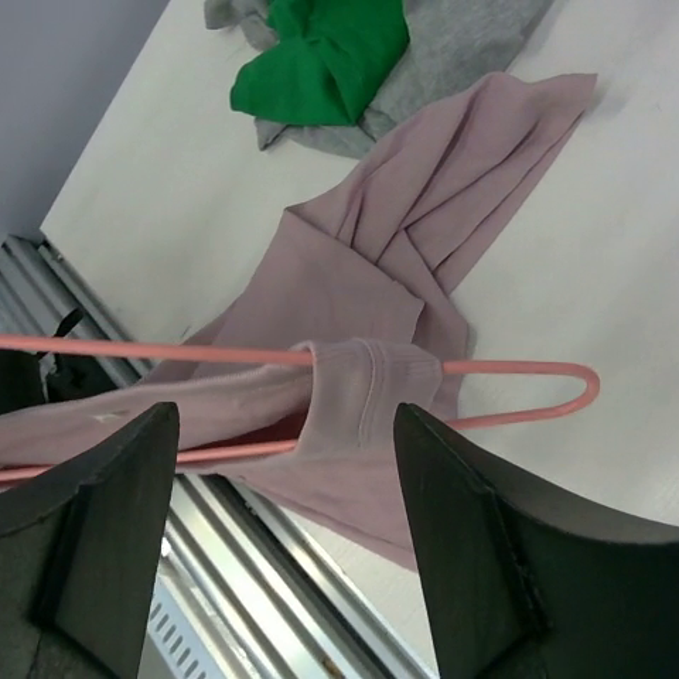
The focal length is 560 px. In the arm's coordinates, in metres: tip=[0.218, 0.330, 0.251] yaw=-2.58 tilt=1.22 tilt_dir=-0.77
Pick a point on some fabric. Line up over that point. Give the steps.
Fabric: at (337, 50)
Spot straight below the gripper: (496, 463)
Error right in the picture ~ -0.067 m
Error up in the picture ~ 0.302 m
Picture right, in the arm's axes = (cos(yaw), sin(yaw)) = (cos(-2.58), sin(-2.58)) = (-0.846, -0.533)
Picture up, in the arm's axes = (-sin(yaw), cos(yaw)) = (0.533, -0.846)
Move = error right * picture right + error up * picture up = -0.067 * (-0.846, -0.533) + 0.302 * (0.533, -0.846) = (0.218, -0.220) m
New position = tip + move = (0.218, 0.330) + (0.218, -0.220) = (0.436, 0.110) m
Length of the move = sqrt(0.218**2 + (-0.220)**2) = 0.310 m
Lined up before the move (within 0.02 m)? 0.310 >= 0.02, so no
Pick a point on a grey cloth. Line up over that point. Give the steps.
Grey cloth: at (466, 41)
Spot straight below the gripper: (496, 463)
Error right in the picture ~ 0.024 m, after correcting for the viewing angle (in raw pixels, the point is left of the landing spot)
Error up in the picture ~ 0.260 m
Picture right, in the arm's axes = (cos(yaw), sin(yaw)) = (cos(-2.58), sin(-2.58)) = (-0.846, -0.533)
Picture up, in the arm's axes = (-sin(yaw), cos(yaw)) = (0.533, -0.846)
Move = error right * picture right + error up * picture up = 0.024 * (-0.846, -0.533) + 0.260 * (0.533, -0.846) = (0.118, -0.233) m
New position = tip + move = (0.218, 0.330) + (0.118, -0.233) = (0.336, 0.097) m
Length of the move = sqrt(0.118**2 + (-0.233)**2) = 0.261 m
Lined up before the move (within 0.02 m)? 0.261 >= 0.02, so no
